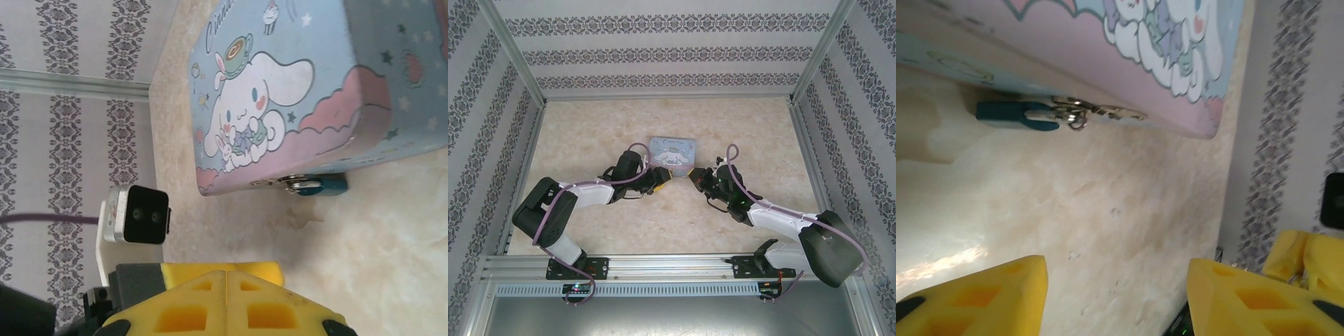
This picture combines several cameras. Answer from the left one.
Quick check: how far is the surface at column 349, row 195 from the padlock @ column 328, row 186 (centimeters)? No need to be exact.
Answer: The real-world distance between the surface at column 349, row 195 and the padlock @ column 328, row 186 is approximately 2 centimeters.
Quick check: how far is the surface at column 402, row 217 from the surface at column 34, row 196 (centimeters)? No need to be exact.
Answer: The real-world distance between the surface at column 402, row 217 and the surface at column 34, row 196 is approximately 74 centimeters.
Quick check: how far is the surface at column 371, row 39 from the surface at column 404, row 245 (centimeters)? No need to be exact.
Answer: The real-world distance between the surface at column 371, row 39 and the surface at column 404, row 245 is approximately 12 centimeters.
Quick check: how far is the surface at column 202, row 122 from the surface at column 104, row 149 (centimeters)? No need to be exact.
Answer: The real-world distance between the surface at column 202, row 122 and the surface at column 104, row 149 is approximately 61 centimeters.
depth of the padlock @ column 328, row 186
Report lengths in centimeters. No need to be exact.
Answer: Looking through the camera, the padlock @ column 328, row 186 is about 19 centimeters away.
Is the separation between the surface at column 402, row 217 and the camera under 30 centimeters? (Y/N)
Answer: Y.
